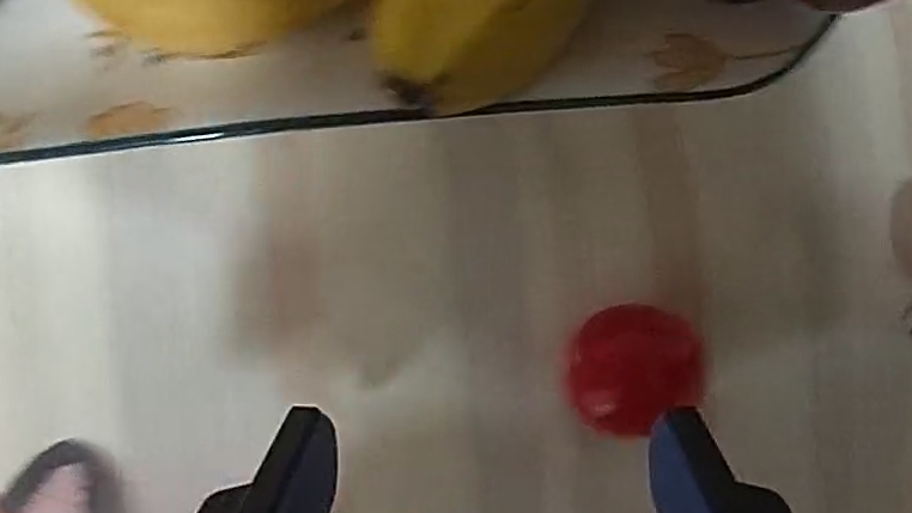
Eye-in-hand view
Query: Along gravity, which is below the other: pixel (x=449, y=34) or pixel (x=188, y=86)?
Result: pixel (x=188, y=86)
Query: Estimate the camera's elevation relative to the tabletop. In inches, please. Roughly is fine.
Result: 6 inches
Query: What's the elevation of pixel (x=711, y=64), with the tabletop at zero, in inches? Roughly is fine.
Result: 1 inch
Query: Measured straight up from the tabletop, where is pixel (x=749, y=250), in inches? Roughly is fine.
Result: 0 inches
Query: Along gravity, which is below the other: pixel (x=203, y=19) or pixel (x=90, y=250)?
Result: pixel (x=90, y=250)
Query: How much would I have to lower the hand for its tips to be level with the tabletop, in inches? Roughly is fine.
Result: 1 inch
